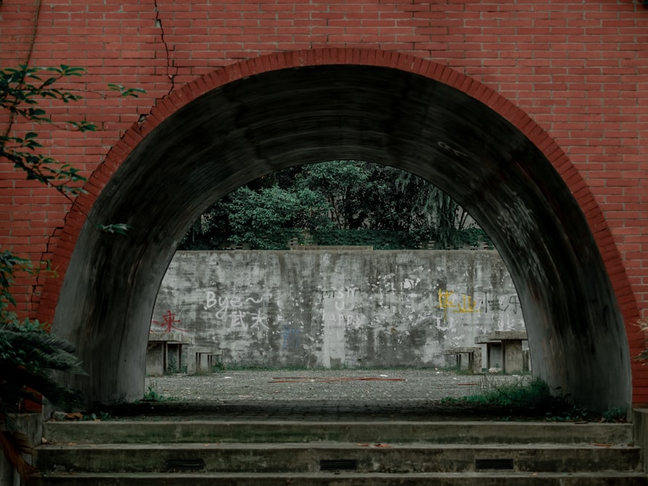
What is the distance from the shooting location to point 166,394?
52.2ft

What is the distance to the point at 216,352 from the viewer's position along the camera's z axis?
25770 mm

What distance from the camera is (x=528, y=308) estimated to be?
44.3 ft

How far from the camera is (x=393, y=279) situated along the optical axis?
85.6 ft

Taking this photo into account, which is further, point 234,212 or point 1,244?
point 234,212

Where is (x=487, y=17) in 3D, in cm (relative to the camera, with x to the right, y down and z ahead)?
(166, -229, 895)

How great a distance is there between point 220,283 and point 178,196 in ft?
47.8

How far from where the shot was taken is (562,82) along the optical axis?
8876 mm

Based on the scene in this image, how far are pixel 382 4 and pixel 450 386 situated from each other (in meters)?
10.6

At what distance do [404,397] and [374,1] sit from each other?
7442mm

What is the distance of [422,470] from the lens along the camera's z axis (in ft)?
25.9

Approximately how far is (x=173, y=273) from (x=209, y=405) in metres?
14.6

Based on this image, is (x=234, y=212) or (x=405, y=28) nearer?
(x=405, y=28)

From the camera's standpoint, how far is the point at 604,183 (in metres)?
8.70

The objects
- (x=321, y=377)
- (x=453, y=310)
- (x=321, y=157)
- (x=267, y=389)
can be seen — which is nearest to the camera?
(x=321, y=157)

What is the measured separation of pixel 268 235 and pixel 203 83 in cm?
2730

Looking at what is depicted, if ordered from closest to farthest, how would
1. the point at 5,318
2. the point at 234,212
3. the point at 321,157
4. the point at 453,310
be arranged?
1. the point at 5,318
2. the point at 321,157
3. the point at 453,310
4. the point at 234,212

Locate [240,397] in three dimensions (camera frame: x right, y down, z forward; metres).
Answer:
(-1.37, 2.55, 14.59)

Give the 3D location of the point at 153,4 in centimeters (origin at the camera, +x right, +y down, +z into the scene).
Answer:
(-174, -243, 904)

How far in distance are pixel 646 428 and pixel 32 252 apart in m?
6.06

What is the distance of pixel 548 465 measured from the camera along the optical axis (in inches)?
313

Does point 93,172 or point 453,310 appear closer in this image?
point 93,172

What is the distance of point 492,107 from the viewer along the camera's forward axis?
8719mm
